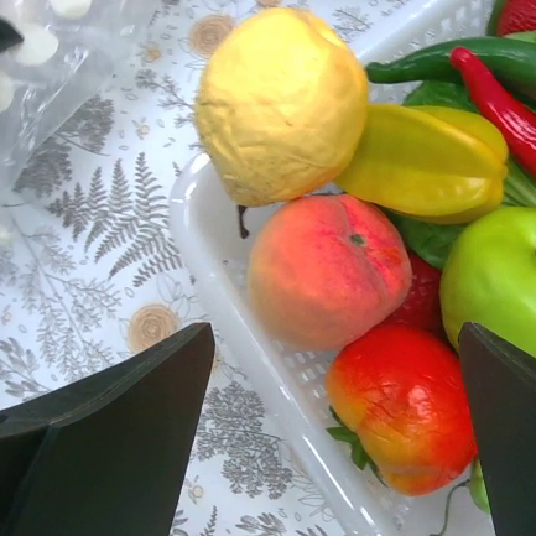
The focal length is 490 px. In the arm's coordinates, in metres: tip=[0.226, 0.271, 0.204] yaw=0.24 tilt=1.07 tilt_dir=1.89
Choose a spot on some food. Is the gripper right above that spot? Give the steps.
Food: at (328, 266)
Spot straight below the gripper: (359, 346)
Gap right in the image ≈ -0.010 m
Gap up in the image ≈ 0.032 m
Image right, in the arm's axes = (cos(yaw), sin(yaw)) = (cos(0.24), sin(0.24)) = (0.971, 0.238)
Image up, in the arm's axes = (-sin(yaw), cos(yaw)) = (-0.238, 0.971)
Move = gap right × image right + gap up × image up = -0.010 × (0.971, 0.238) + 0.032 × (-0.238, 0.971) = (-0.017, 0.029) m
New position = tip + move = (0.226, 0.271) + (-0.017, 0.029) = (0.209, 0.300) m
Length of the move = √((-0.017)² + 0.029²) = 0.034 m
Lined up (within 0.02 m)? 0.034 ≥ 0.02, so no
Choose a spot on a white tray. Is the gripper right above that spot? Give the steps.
White tray: at (391, 524)
Spot straight below the gripper: (359, 346)
Gap right in the image ≈ 0.014 m
Gap up in the image ≈ -0.082 m
Image right, in the arm's axes = (cos(yaw), sin(yaw)) = (cos(0.24), sin(0.24)) = (0.971, 0.238)
Image up, in the arm's axes = (-sin(yaw), cos(yaw)) = (-0.238, 0.971)
Move = gap right × image right + gap up × image up = 0.014 × (0.971, 0.238) + (-0.082) × (-0.238, 0.971) = (0.033, -0.076) m
New position = tip + move = (0.226, 0.271) + (0.033, -0.076) = (0.259, 0.195) m
Length of the move = √(0.033² + (-0.076)²) = 0.083 m
Lined up (within 0.02 m)? 0.083 ≥ 0.02, so no
